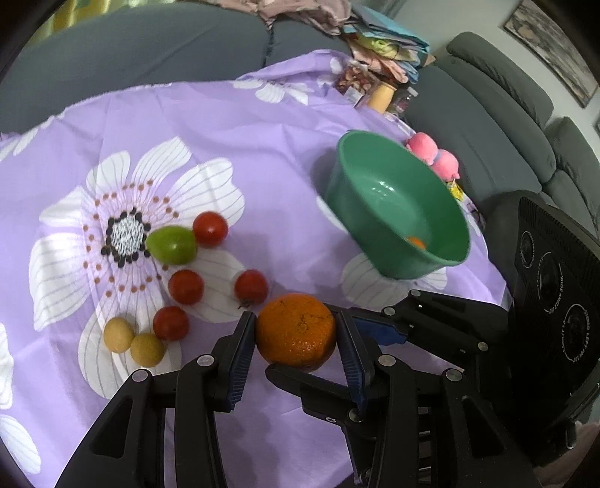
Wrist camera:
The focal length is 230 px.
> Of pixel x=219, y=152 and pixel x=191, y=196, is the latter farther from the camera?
nope
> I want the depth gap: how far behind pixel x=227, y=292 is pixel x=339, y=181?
By about 0.034 m.
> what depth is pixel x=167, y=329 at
Estimated at 0.135 m.
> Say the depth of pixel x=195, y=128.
Somewhere near 0.265 m.
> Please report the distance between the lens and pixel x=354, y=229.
Around 0.218 m.
